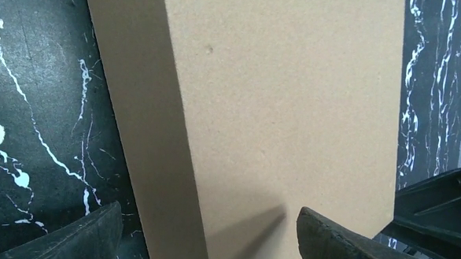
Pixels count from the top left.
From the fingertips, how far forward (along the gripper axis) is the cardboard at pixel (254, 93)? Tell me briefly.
The cardboard at pixel (254, 93): 27 millimeters.
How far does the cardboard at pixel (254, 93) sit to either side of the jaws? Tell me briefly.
Approximately 19 millimeters right.
